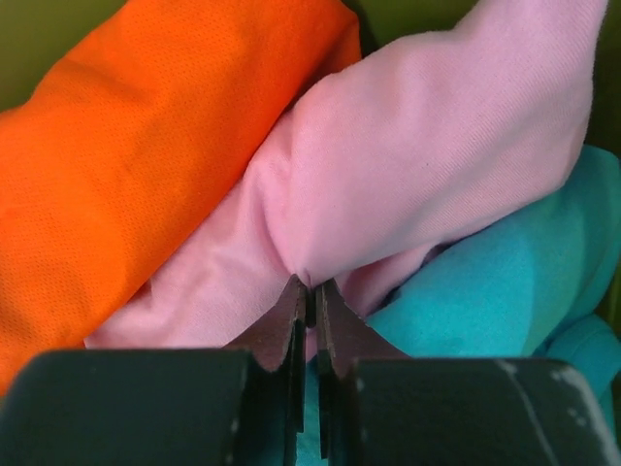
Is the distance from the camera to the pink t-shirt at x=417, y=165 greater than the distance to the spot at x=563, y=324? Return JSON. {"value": false}
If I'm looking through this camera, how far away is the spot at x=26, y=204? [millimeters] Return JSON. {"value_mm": 131}
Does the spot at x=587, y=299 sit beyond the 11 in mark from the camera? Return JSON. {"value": false}
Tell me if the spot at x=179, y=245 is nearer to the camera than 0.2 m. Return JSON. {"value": true}
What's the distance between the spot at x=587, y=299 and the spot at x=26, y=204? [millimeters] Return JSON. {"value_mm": 218}
